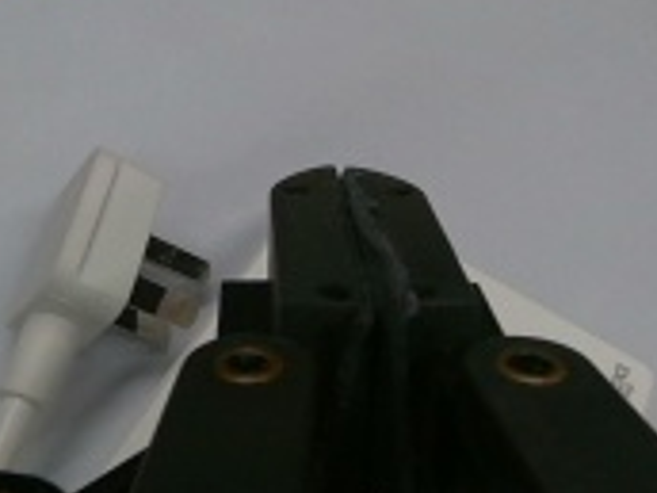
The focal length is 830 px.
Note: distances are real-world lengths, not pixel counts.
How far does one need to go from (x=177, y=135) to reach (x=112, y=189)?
0.179ft

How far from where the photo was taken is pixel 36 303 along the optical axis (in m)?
0.157

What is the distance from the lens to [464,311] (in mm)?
84

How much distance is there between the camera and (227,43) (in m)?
0.236

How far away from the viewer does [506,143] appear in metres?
0.234

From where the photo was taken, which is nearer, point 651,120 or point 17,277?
point 17,277

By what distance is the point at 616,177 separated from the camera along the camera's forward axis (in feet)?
0.772

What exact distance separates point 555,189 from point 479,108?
3.2cm

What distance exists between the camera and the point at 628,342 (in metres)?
0.208

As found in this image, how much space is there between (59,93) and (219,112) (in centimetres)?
4.3

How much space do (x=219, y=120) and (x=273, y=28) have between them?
39 millimetres

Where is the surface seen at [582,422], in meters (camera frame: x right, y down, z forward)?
(0.020, 0.014, 0.069)

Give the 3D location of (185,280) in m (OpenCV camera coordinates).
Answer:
(-0.032, 0.008, 0.184)

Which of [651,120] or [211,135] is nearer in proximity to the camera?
[211,135]

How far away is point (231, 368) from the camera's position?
74 millimetres

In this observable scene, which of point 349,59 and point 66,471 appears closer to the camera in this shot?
point 66,471

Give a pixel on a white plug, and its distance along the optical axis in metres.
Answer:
(108, 250), 0.160 metres

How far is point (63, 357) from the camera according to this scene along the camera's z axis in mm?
158

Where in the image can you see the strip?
[609, 372]
